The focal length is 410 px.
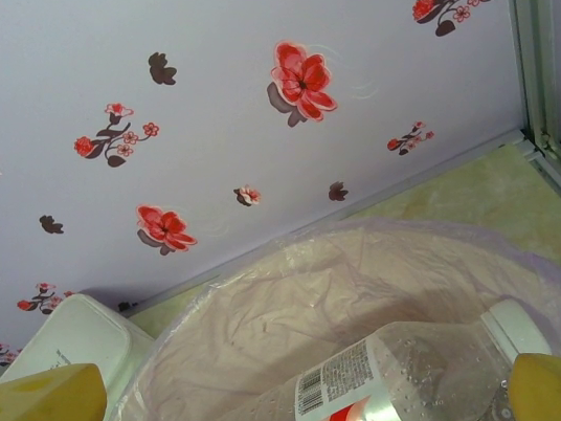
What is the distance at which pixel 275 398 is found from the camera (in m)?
0.224

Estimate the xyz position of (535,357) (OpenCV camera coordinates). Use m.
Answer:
(0.054, 0.031, 0.082)

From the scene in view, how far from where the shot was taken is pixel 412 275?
22.5cm

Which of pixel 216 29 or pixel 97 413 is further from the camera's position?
pixel 216 29

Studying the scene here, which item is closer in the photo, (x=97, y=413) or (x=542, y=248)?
(x=97, y=413)

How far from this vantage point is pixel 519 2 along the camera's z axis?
0.469m

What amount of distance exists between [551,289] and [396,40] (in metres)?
0.428

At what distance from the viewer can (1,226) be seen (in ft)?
2.154

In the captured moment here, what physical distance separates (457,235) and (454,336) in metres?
0.051

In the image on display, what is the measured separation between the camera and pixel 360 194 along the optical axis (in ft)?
2.203

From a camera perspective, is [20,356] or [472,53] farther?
[20,356]

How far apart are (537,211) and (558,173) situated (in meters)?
0.085

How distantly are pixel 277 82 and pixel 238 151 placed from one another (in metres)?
0.119

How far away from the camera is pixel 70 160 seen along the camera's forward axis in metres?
0.588

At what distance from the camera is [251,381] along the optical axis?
11.10 inches

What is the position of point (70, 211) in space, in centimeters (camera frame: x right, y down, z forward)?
(-32.7, 0.1, 64.7)

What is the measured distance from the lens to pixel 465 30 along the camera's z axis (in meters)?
0.503

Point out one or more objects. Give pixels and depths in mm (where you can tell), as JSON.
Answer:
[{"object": "black barcode", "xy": [309, 393], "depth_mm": 208}, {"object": "clear bottle", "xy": [431, 371]}, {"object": "bin", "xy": [264, 303], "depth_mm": 268}]
